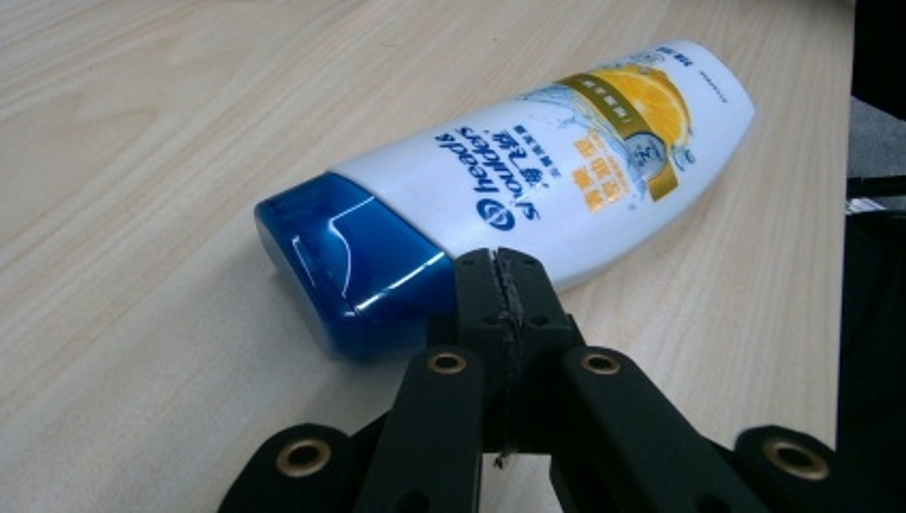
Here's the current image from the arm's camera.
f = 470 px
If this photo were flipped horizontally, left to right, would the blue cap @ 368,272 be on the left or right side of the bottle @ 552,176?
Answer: Right.
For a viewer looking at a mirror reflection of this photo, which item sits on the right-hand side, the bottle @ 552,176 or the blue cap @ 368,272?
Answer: The blue cap.
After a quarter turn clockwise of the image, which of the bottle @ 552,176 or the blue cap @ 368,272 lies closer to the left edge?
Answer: The blue cap.
